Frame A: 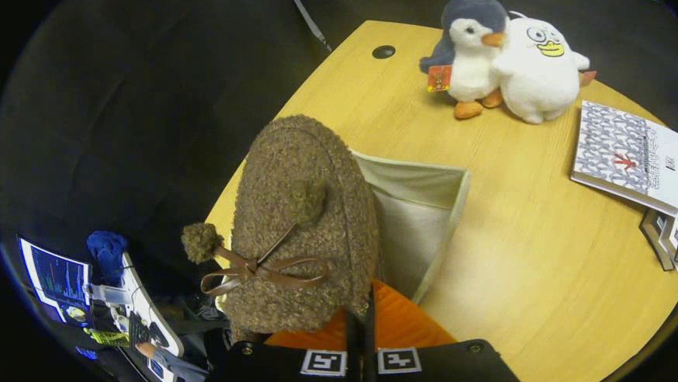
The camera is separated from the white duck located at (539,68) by 8.9 inches.
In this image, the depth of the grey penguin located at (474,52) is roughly 10.4 inches.
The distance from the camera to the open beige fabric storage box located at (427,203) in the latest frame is 13.5 inches.
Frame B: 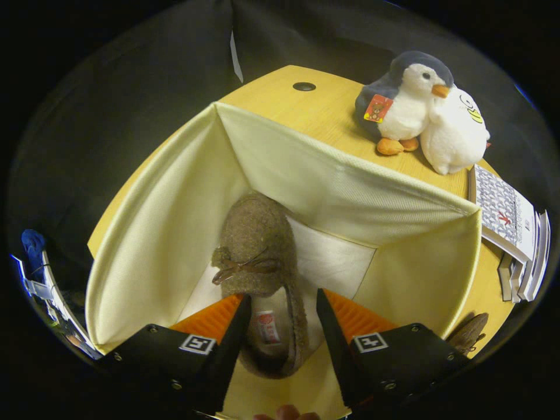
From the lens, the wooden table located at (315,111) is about 13.2 inches away.
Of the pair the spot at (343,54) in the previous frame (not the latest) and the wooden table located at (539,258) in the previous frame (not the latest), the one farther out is the spot at (343,54) in the previous frame (not the latest).
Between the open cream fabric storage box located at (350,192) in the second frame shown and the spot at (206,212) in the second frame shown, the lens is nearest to the open cream fabric storage box located at (350,192) in the second frame shown.
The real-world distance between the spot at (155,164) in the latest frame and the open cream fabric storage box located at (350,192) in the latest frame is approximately 5.3 inches.
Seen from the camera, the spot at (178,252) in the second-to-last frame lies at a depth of 37.5 inches.
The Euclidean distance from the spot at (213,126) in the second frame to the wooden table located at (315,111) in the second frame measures 11.2 inches.
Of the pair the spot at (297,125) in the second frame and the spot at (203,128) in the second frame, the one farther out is the spot at (297,125) in the second frame.
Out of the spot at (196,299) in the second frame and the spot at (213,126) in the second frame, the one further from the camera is the spot at (196,299) in the second frame.
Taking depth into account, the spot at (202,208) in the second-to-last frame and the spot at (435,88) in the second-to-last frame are 38.7 inches apart.
